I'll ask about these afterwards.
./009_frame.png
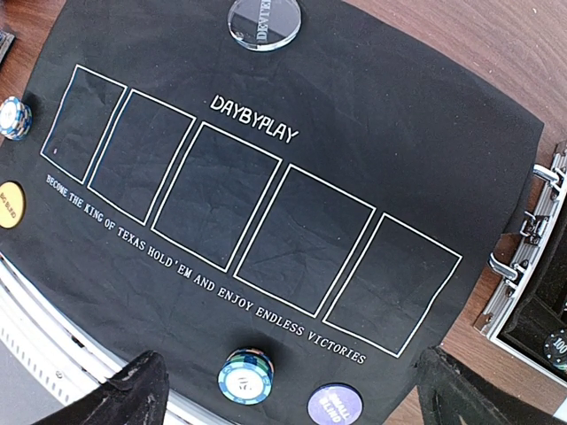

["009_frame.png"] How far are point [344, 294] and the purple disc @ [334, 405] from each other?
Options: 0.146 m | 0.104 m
0.104 m
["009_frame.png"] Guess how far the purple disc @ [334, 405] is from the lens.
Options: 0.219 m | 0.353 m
0.219 m
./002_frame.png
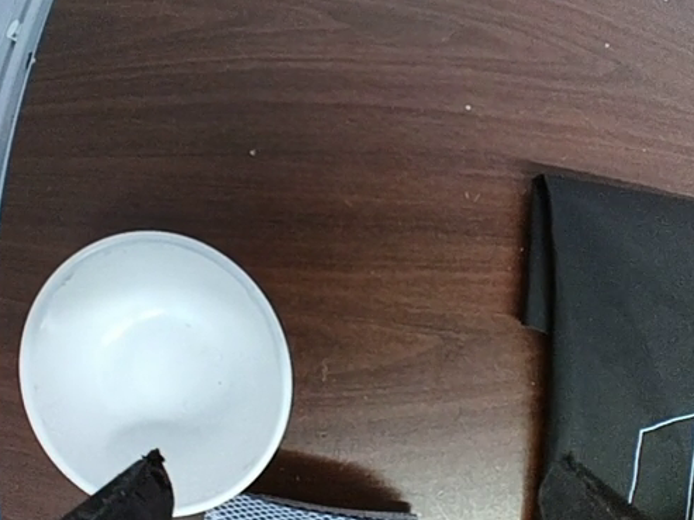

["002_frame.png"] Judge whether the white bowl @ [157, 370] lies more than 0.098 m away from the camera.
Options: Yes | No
Yes
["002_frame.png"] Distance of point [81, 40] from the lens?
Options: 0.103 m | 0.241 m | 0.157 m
0.241 m
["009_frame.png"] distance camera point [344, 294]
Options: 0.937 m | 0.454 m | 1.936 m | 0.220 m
0.220 m
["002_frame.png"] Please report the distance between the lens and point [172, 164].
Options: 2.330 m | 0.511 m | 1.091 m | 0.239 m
0.239 m
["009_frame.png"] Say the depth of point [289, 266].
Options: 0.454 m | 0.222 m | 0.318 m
0.222 m
